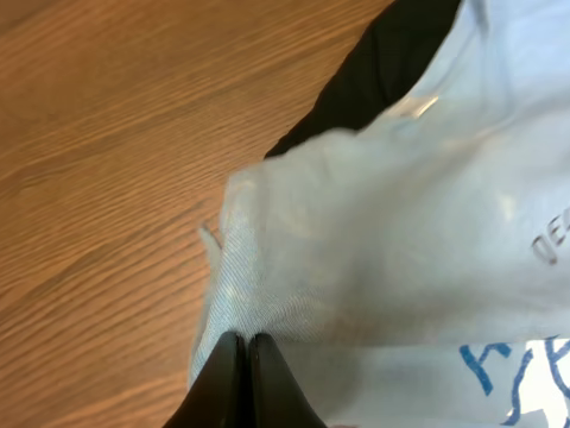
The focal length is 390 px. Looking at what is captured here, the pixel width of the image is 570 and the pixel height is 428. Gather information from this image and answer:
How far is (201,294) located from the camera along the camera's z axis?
1.020 ft

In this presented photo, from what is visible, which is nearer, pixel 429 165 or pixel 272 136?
pixel 429 165

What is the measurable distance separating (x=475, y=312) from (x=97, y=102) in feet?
1.139

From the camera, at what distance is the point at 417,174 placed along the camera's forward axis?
0.905ft

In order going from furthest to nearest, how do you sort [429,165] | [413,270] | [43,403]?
[43,403]
[429,165]
[413,270]

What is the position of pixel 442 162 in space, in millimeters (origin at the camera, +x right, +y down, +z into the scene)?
(106, -35, 274)

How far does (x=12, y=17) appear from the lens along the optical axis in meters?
0.356

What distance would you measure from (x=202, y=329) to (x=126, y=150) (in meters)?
0.171

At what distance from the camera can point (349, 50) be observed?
340 mm

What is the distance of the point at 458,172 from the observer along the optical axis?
0.267 m

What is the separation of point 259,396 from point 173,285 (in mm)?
266

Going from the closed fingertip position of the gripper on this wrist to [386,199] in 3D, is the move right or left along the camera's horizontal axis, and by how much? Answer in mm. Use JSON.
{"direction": "right", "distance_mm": 80}

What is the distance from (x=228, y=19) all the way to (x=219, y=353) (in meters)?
0.344

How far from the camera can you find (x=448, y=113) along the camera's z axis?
0.939ft

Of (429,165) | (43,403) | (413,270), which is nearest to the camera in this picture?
(413,270)

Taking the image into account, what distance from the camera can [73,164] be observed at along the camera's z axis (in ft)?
1.099

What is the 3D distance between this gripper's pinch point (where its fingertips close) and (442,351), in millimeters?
186

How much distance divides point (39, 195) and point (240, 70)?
8.51 inches

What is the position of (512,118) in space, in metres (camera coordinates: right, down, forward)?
(0.151, -0.064, 0.273)

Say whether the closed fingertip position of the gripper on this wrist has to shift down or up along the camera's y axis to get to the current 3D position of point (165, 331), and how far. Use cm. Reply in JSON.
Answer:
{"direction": "down", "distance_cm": 6.1}

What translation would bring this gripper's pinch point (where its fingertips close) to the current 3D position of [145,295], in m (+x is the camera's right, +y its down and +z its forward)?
(-0.107, 0.034, 0.218)

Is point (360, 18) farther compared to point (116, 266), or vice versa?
point (360, 18)

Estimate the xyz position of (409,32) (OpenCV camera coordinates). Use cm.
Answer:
(9.4, -13.8, 30.3)

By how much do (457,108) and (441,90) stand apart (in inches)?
0.70

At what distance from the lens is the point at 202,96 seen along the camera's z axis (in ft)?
1.112

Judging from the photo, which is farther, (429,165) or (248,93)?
(248,93)

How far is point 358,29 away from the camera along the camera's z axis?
0.343 metres
